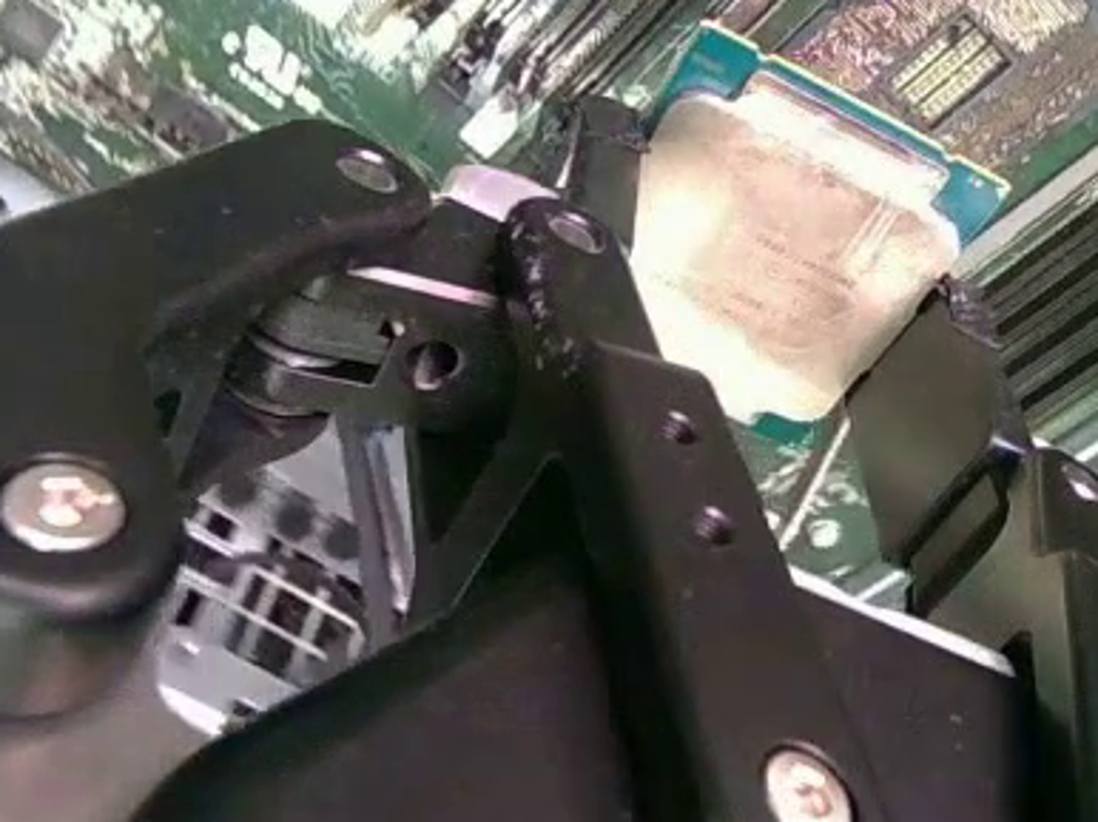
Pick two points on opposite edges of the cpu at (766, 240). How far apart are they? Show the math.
Actual size ≈ 4.1 cm
Opposite edges: (641, 171), (907, 319)
Apparent size = sqrt((907 - 641)^2 + (319 - 171)^2) = 304 px
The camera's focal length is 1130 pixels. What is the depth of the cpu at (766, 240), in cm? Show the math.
Distance from the camera = focal length * actual size / apparent size = 1130 * 4.1 / 304 = 15.2 cm
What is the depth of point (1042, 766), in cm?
8.2
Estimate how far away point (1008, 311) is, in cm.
24.1
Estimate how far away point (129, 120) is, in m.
0.221
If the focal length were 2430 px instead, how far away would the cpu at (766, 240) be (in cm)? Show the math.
Distance from the camera = focal length * actual size / apparent size = 2430 * 4.1 / 304 = 32.8 cm
